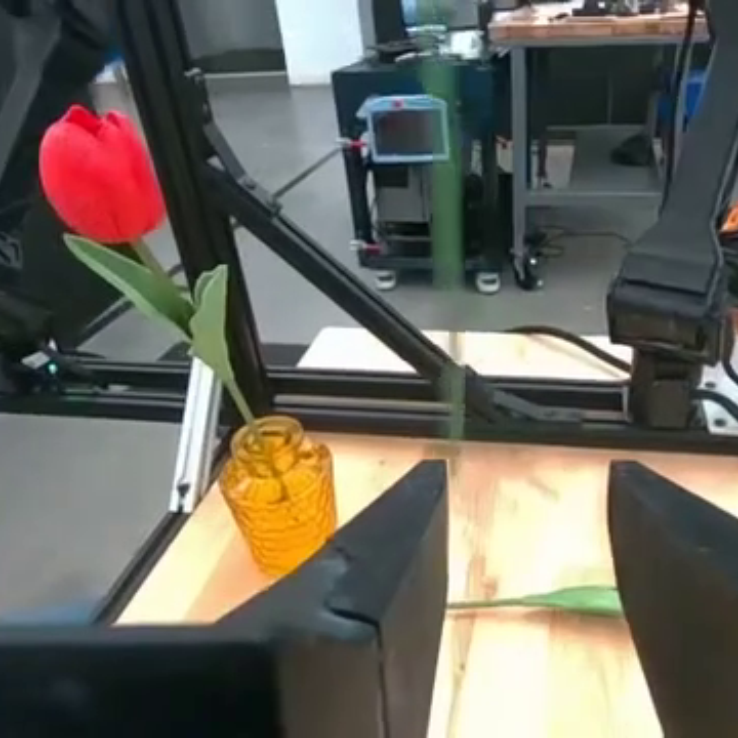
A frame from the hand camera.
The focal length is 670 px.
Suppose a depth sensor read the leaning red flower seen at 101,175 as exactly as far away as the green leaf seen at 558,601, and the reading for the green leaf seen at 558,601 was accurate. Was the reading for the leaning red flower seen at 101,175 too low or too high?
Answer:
too high
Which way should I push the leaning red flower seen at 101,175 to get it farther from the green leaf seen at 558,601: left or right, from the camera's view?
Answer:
left
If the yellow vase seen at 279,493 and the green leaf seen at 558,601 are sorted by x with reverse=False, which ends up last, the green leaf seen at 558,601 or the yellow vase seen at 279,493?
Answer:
the green leaf
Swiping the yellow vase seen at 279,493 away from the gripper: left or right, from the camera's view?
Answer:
left
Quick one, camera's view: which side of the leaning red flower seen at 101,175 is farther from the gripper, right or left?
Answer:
left
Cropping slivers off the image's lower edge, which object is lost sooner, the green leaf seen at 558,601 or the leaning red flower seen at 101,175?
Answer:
the green leaf
